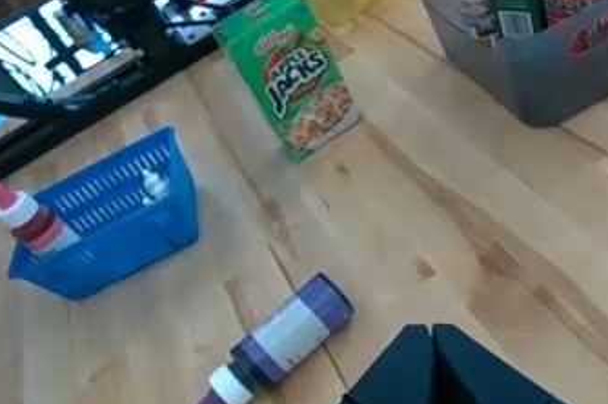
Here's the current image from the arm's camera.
Question: Starting at the middle of the photo, does the path to the grey bin at <547, 82> head away from or towards the right border?
Answer: Towards.

Question: Should a centred tool travel towards or away from the left side of the frame to grab the grey bin at <547, 82>?
Answer: Away from.

